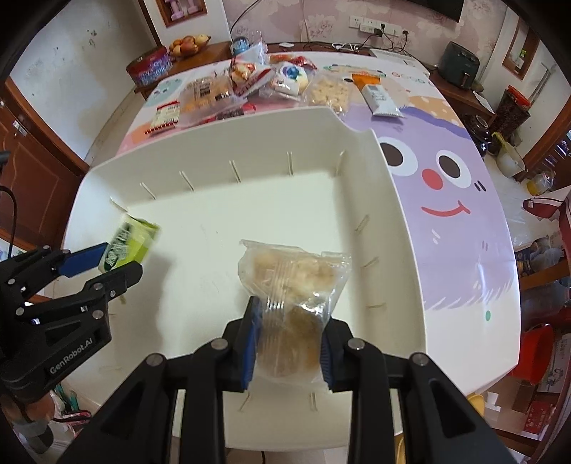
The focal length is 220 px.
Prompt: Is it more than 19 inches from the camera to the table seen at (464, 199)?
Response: No

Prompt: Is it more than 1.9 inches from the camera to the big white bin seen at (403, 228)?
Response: Yes

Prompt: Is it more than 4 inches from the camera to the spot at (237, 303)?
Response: Yes

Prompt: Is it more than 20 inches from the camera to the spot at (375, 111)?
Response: No

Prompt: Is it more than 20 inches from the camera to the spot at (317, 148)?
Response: No

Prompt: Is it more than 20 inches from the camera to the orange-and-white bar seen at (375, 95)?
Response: No

